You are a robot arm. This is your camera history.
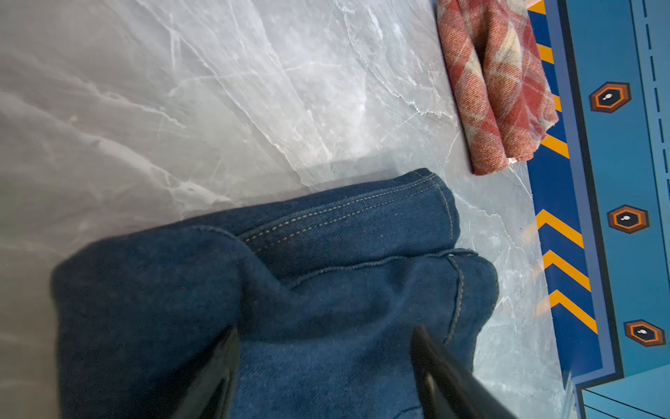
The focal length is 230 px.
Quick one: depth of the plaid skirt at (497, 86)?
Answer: Close to 26.2 centimetres.
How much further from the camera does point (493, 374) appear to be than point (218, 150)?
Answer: Point (493, 374) is 16.3 centimetres farther back.
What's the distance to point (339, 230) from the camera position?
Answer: Approximately 12.7 centimetres.
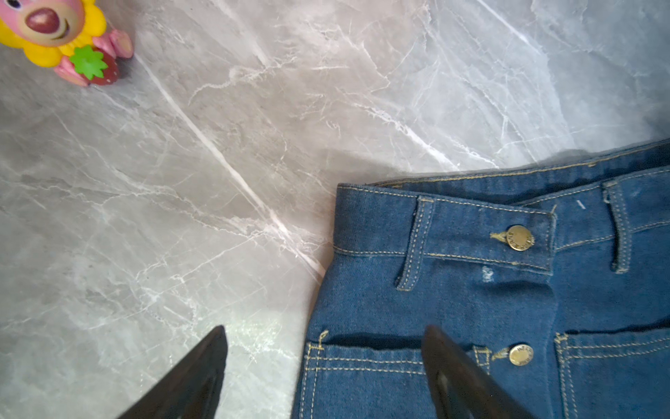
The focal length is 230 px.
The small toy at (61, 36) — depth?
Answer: 13.3 centimetres from the camera.
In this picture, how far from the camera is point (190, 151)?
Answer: Its depth is about 16.9 centimetres.
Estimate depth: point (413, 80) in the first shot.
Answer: The camera is 22.7 centimetres from point (413, 80) in the first shot.
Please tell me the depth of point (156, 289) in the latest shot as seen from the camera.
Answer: Point (156, 289) in the latest shot sits about 16.2 centimetres away.
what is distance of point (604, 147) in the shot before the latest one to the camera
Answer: The depth is 40.6 centimetres.
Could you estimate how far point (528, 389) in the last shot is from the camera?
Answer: The camera is 16.7 centimetres from point (528, 389) in the last shot.
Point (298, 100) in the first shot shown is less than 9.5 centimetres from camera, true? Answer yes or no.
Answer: no
